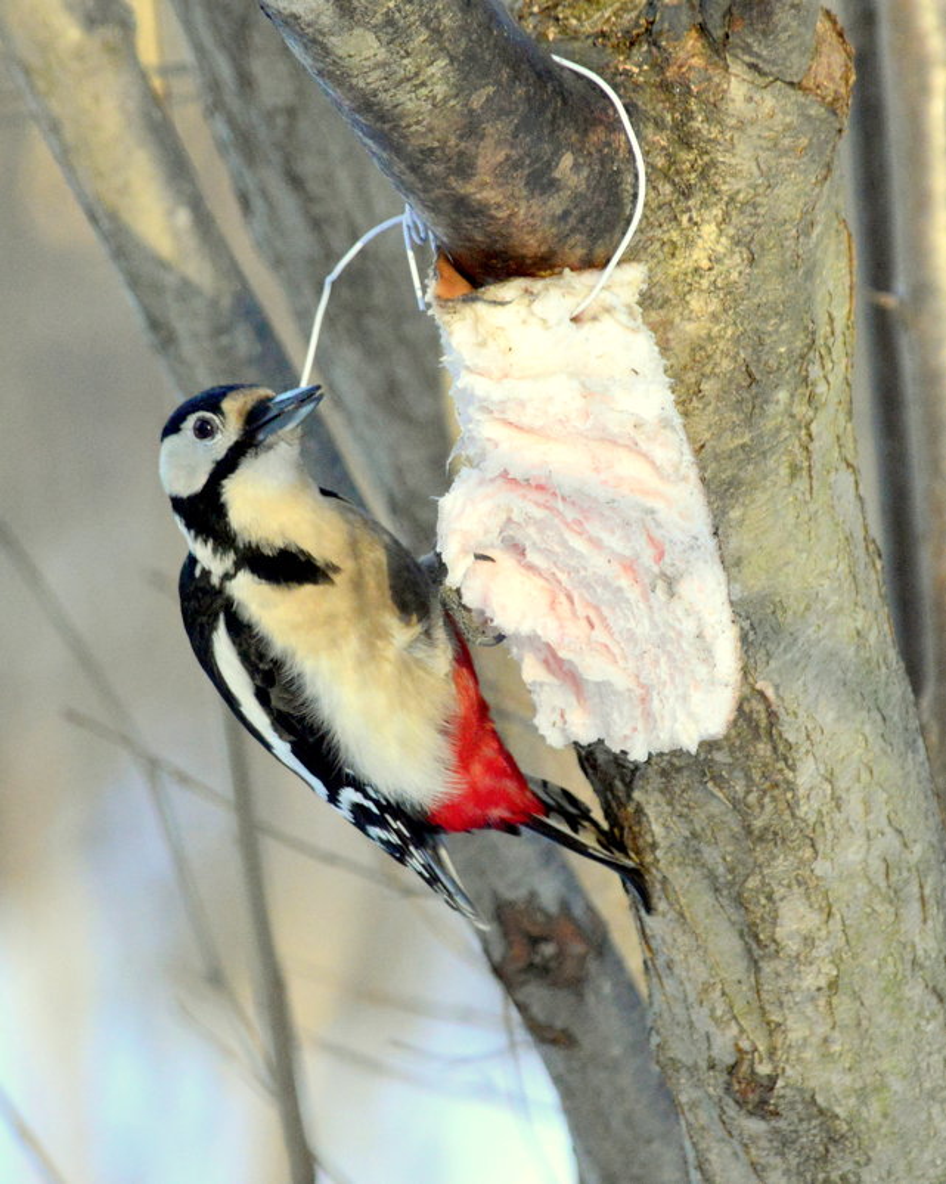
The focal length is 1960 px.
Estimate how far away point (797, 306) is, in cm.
50.3
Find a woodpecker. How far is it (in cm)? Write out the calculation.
Position in the image: (341, 647)
Edges: (173, 417), (647, 904)
Size in pixels = √((647 − 173)² + (904 − 417)²) = 680 px
True size ≈ 23.6 cm
Distance from the camera = focal length × true size / size in pixels = 1960 × 23.6 / 680 = 68.0 cm
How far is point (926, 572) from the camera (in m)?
0.646
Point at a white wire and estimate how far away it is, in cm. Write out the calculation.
Position in the image: (424, 233)
Edges: (315, 316), (642, 154)
Size in pixels = √((642 − 315)² + (316 − 154)²) = 365 px
True size ≈ 10.2 cm
Distance from the camera = focal length × true size / size in pixels = 1960 × 10.2 / 365 = 54.8 cm
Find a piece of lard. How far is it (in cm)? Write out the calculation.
Position in the image: (585, 515)
Edges: (518, 281), (651, 750)
Size in pixels = √((651 − 518)² + (750 − 281)²) = 487 px
True size ≈ 13.2 cm
Distance from the camera = focal length × true size / size in pixels = 1960 × 13.2 / 487 = 53.1 cm
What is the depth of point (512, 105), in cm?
44.9
